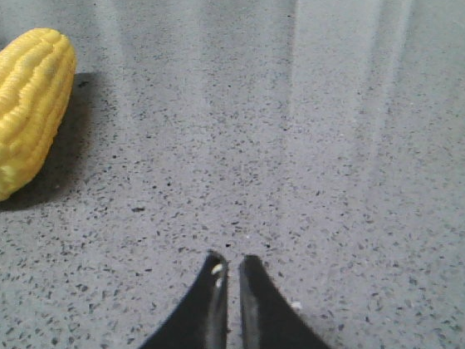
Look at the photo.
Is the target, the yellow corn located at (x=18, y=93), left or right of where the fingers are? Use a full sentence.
In the photo, the yellow corn located at (x=18, y=93) is found to the left of the gripper.
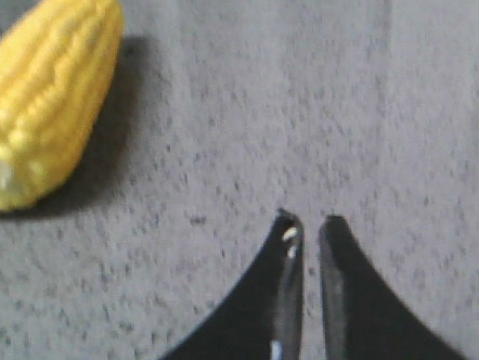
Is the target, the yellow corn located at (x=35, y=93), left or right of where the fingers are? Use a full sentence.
In the photo, the yellow corn located at (x=35, y=93) is found to the left of the gripper.
